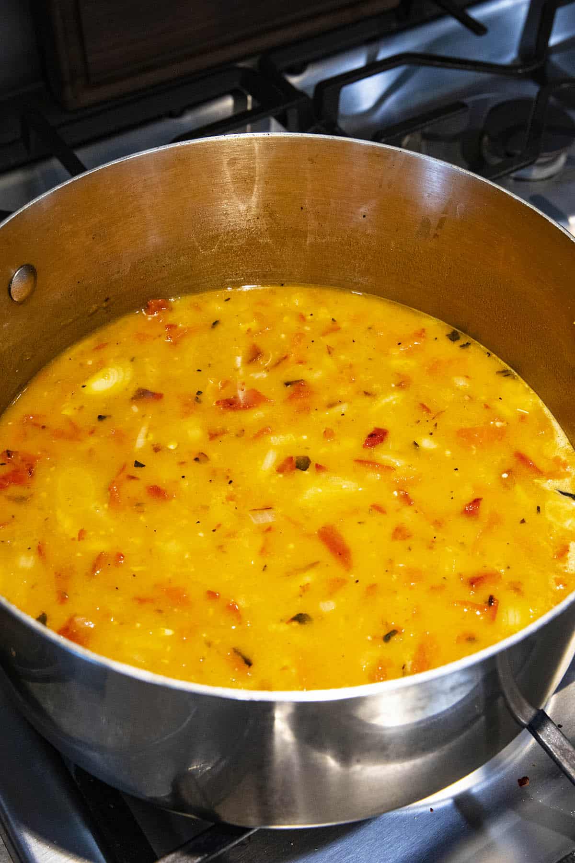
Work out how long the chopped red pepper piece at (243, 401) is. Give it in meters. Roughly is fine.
0.02 metres

